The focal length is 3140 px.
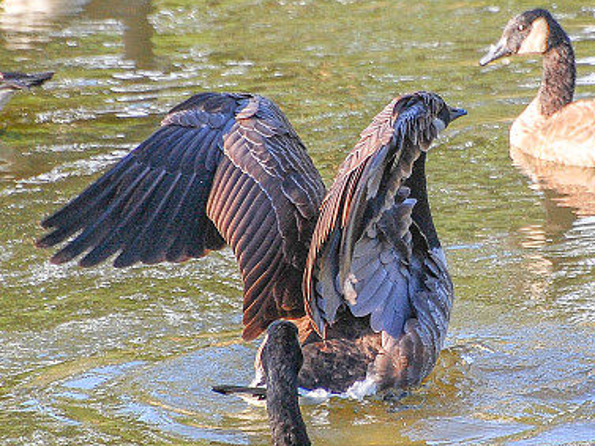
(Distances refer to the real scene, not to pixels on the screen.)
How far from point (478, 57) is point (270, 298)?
8464 mm

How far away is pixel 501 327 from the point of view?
13841mm

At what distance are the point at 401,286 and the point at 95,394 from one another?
131cm

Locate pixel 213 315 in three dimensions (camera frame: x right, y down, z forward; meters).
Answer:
(-0.38, 0.42, 14.27)

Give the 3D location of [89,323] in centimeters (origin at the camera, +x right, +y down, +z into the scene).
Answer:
(-93, 45, 1404)

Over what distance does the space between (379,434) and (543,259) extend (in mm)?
3161

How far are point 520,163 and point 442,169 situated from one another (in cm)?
67

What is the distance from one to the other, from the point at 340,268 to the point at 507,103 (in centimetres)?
836

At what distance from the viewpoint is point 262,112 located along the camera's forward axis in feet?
42.4

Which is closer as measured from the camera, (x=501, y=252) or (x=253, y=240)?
(x=253, y=240)

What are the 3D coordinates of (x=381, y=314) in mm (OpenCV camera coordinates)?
(335, 367, 12593)

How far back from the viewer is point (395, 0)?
23.2 meters

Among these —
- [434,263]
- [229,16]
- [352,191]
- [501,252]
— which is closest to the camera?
[352,191]

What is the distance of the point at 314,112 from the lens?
18862 mm

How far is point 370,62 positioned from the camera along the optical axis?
809 inches

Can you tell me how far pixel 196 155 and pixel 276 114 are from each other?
0.52m

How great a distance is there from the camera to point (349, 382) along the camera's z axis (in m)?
12.6

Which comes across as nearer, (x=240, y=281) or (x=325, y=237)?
(x=325, y=237)

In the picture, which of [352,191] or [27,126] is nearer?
[352,191]

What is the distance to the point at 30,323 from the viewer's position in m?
14.0

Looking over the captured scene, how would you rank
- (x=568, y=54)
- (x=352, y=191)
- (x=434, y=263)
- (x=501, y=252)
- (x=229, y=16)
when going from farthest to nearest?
(x=229, y=16) → (x=568, y=54) → (x=501, y=252) → (x=434, y=263) → (x=352, y=191)

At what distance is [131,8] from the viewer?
80.2ft

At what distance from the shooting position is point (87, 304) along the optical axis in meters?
14.5
